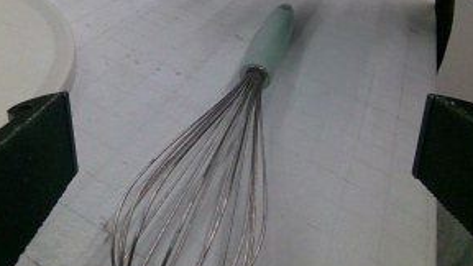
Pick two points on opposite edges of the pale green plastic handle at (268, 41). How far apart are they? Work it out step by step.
Actual size ≈ 2.4 cm
Edges: (255, 35), (284, 50)
Apparent size = √((284 − 255)² + (50 − 35)²) = 33 px
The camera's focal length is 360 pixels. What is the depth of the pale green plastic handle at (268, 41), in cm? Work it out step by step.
Depth = focal length × actual size / apparent size = 360 × 2.4 / 33 = 26.2 cm
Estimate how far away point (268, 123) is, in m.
0.227
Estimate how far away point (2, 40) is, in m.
0.229
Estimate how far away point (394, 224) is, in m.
0.187
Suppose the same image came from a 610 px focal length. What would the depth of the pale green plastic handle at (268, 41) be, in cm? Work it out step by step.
Depth = focal length × actual size / apparent size = 610 × 2.4 / 33 = 44.4 cm
